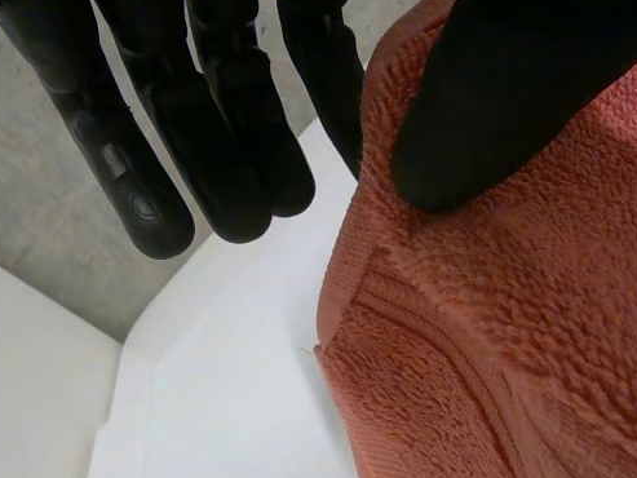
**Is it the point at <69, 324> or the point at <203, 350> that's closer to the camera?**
the point at <203, 350>

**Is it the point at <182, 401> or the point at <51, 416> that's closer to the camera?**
the point at <182, 401>

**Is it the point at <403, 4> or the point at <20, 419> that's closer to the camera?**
the point at <20, 419>

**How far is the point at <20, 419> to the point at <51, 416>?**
27mm

